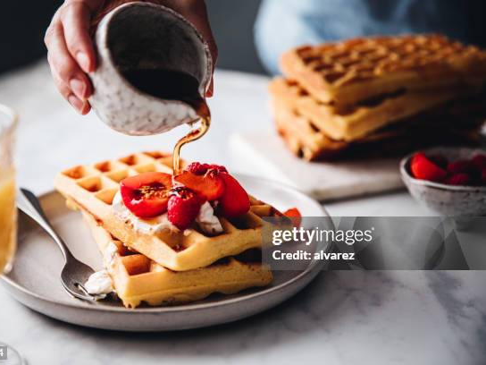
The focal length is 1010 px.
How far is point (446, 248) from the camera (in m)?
0.85
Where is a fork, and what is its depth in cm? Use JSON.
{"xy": [71, 262], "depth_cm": 77.5}
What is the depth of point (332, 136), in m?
1.02
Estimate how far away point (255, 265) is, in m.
0.74
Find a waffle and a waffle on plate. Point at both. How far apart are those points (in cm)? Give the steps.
Waffle: pixel (162, 243), depth ≈ 73.5 cm
Waffle on plate: pixel (166, 281), depth ≈ 72.3 cm
Difference in the image plane ≈ 2.6 cm
Depth difference = 73.5 − 72.3 = 1.2 cm
Straight-line distance = √(difference in the image plane² + depth difference²) = √(2.6² + 1.2²) = 2.9 cm
